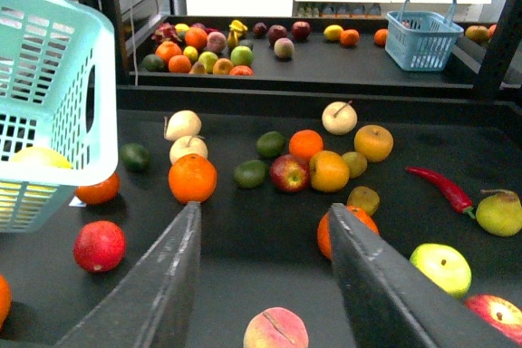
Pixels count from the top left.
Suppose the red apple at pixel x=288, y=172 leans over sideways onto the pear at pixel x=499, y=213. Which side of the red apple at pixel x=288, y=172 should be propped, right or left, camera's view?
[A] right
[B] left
A

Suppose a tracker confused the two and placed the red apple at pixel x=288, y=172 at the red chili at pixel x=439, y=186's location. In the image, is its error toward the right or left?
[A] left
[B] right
B

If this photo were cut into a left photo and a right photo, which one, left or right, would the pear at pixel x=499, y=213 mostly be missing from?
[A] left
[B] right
A

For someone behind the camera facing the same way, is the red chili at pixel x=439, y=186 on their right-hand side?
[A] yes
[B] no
A

